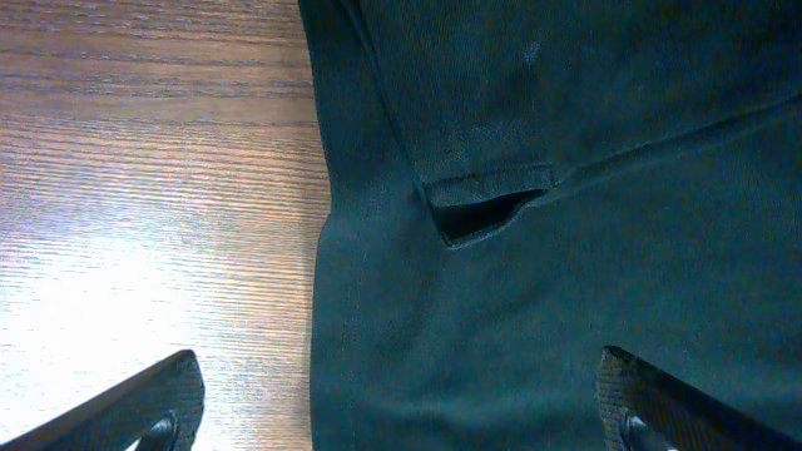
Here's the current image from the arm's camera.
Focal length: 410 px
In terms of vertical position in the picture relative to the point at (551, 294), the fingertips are further down.
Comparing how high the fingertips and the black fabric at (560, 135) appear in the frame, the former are lower.
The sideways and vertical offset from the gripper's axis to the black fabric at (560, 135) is 6.1 centimetres to the right and 3.5 centimetres up.
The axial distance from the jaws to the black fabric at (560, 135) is 8.5 centimetres.
